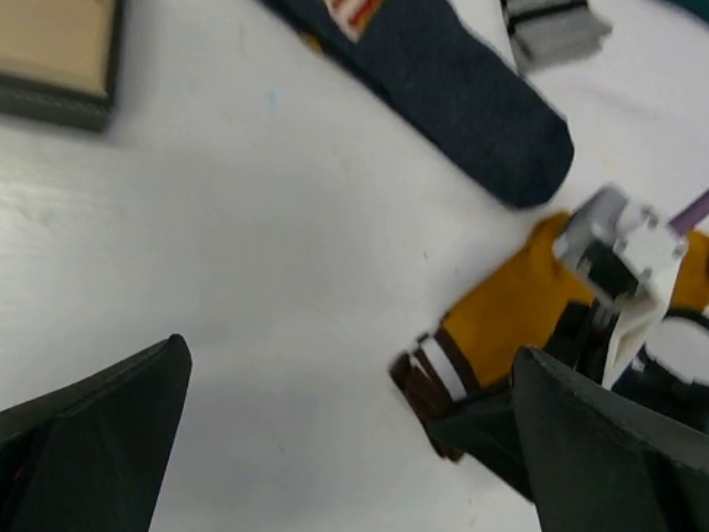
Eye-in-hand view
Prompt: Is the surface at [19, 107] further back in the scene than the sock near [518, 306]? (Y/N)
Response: N

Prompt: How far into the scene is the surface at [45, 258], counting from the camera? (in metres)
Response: 0.261 metres

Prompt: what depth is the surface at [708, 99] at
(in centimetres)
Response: 49.9 centimetres

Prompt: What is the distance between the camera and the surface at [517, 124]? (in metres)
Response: 0.384 metres

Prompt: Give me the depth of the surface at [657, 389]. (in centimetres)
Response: 24.9 centimetres

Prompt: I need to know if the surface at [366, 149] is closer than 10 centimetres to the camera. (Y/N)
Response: N

